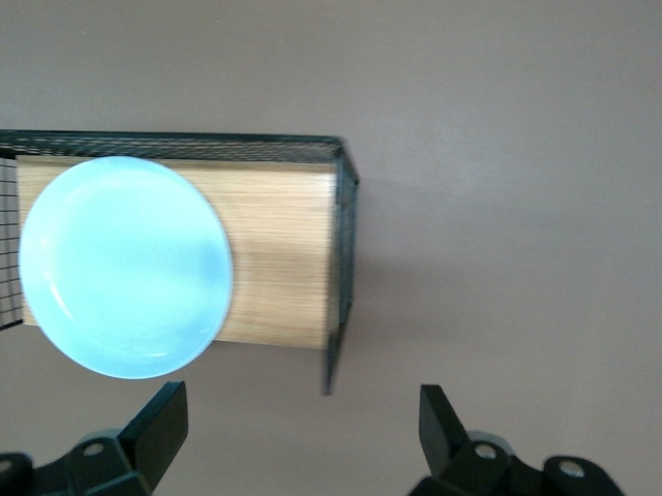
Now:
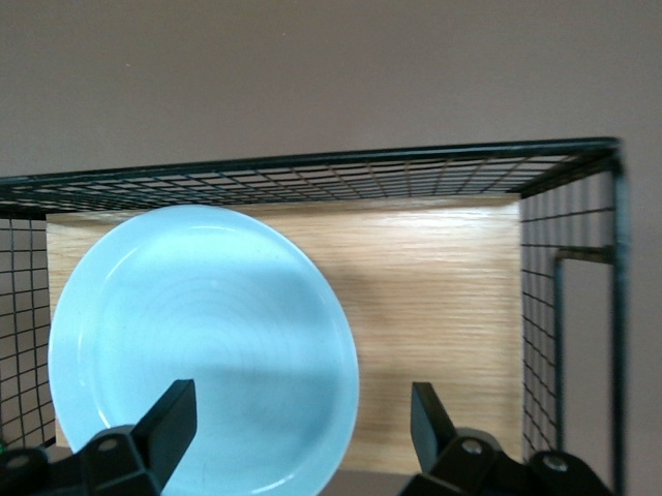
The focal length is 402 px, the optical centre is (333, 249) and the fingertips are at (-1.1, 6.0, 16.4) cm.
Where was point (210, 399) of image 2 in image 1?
[138, 292]
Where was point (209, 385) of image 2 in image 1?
[137, 283]
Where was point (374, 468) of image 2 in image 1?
[245, 340]
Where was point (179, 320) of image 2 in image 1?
[115, 238]
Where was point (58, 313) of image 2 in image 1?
[25, 230]
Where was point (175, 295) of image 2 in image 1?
[112, 219]
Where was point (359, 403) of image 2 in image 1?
[233, 296]
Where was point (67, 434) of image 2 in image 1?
[36, 316]
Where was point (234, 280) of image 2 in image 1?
[155, 210]
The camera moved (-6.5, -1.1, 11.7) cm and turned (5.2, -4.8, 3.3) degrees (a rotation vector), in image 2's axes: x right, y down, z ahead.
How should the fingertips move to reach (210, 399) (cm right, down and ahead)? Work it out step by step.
Match in image 1: (138, 292)
Lens distortion: small
Corrected for the turn = (138, 292) rotated by (-5.2, 4.8, -3.3) degrees = (179, 337)
Parallax in y = 337 - 399 = -62 px
Pixels from centre = 337 - 249 = 88 px
Depth = (focal length × move down - pixels from centre × move ahead) / parallax = (402 × (-1.1) - 88 × 11.7) / (-62) = (-442.2 - 1029.6) / (-62) = -1471.8 / (-62) = 23.7 cm
Right of the camera = (x - centre x) × depth / focal length = (210 - 333) × 23.7 / 402 = -7.3 cm
Down from the camera = (y - centre y) × depth / focal length = (399 - 249) × 23.7 / 402 = 8.8 cm
From the fingertips = (right, down, depth) - fingertips = (-7.3, 8.8, 23.7) - (-1.1, 6.0, 16.4) = (-6.2, 2.8, 7.3) cm
Would closing now pinch that exact spot? no
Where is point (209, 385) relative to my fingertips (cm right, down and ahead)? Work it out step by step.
Match in image 1: (137, 283)
Lens distortion: small
Corrected for the turn = (137, 283) rotated by (-5.2, 4.8, -3.3) degrees = (178, 328)
Parallax in y = 328 - 385 = -57 px
Pixels from centre = 328 - 249 = 79 px
Depth = (focal length × move down - pixels from centre × move ahead) / parallax = (402 × (-1.1) - 79 × 11.7) / (-57) = (-442.2 - 924.3) / (-57) = -1366.5 / (-57) = 24.0 cm
Right of the camera = (x - centre x) × depth / focal length = (209 - 333) × 24.0 / 402 = -7.4 cm
Down from the camera = (y - centre y) × depth / focal length = (385 - 249) × 24.0 / 402 = 8.1 cm
From the fingertips = (right, down, depth) - fingertips = (-7.4, 8.1, 24.0) - (-1.1, 6.0, 16.4) = (-6.3, 2.1, 7.6) cm
Would closing now pinch that exact spot? no
